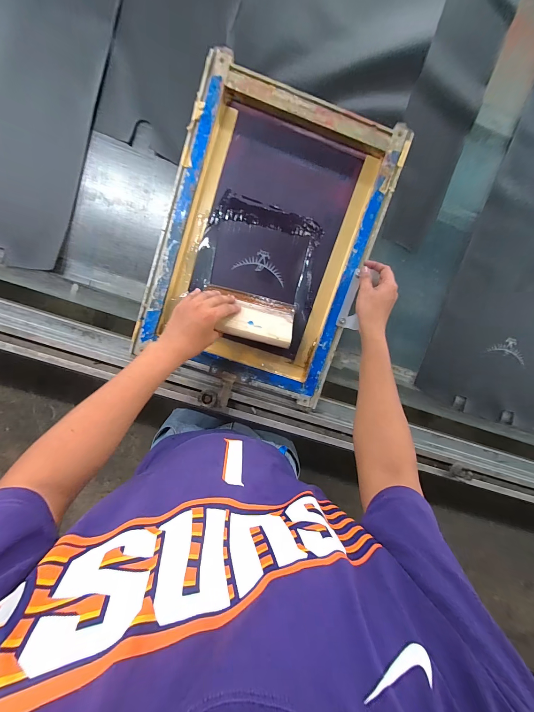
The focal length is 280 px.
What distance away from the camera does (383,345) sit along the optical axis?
1.514ft

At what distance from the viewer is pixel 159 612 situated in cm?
18.4

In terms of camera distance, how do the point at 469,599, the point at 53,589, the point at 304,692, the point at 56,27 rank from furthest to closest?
the point at 56,27, the point at 469,599, the point at 53,589, the point at 304,692

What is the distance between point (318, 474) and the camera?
4.666ft

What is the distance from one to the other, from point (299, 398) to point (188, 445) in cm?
25.0

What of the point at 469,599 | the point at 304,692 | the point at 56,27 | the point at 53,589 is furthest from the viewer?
the point at 56,27

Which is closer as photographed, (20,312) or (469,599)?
(469,599)

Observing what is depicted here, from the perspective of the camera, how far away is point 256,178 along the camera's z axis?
0.56 metres

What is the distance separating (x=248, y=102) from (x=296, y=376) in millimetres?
518

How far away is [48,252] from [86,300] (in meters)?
0.10

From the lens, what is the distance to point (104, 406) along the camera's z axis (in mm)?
371

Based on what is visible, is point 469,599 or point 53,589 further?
point 469,599

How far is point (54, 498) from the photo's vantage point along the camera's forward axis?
0.32 meters

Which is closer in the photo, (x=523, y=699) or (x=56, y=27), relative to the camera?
(x=523, y=699)

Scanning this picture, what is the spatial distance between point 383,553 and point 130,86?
2.687 ft

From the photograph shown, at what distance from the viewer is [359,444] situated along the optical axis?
1.428 ft

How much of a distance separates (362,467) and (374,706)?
10.74 inches

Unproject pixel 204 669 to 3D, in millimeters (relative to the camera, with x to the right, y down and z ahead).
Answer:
(-36, 182, 157)

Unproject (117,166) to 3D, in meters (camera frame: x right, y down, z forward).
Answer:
(-0.281, -0.355, 0.547)

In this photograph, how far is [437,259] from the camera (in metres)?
0.57

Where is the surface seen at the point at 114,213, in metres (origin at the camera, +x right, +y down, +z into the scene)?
(-0.294, -0.272, 0.558)

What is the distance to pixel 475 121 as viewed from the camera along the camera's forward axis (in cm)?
54.3

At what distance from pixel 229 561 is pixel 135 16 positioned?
33.13 inches
